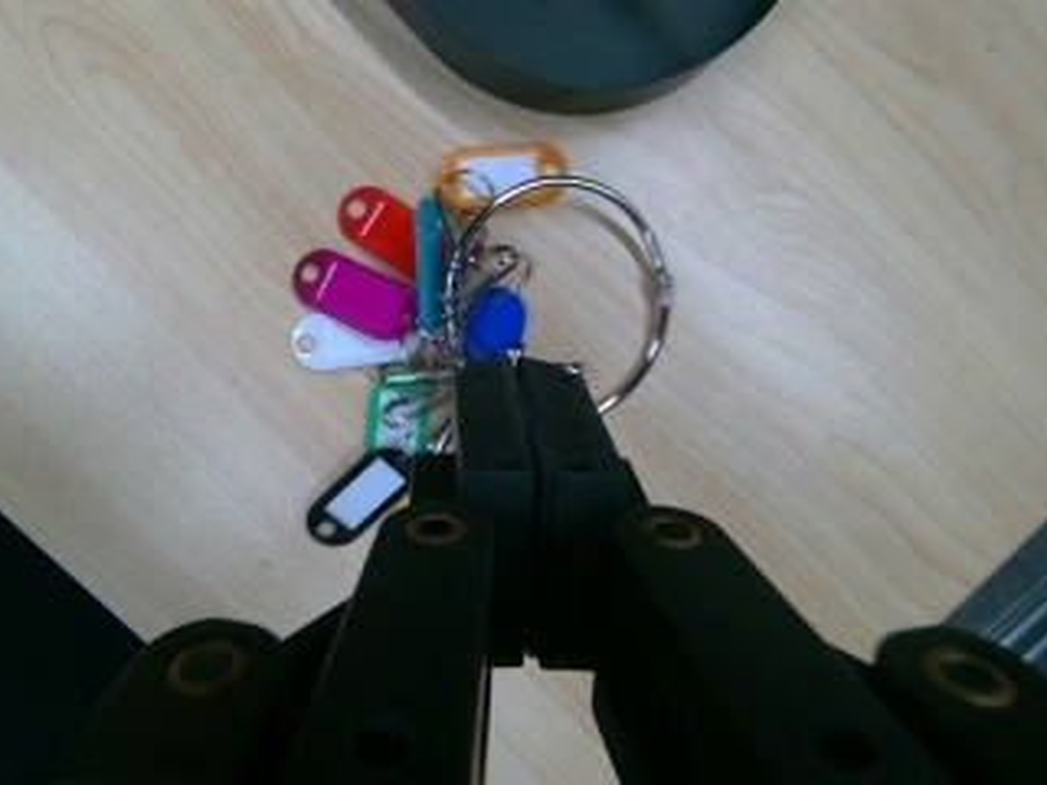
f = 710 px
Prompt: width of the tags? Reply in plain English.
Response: 2.0 cm or so.

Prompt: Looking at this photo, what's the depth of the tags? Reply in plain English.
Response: 25.8 cm or so.

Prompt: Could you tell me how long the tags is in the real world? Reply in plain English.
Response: It measures roughly 4.8 cm.

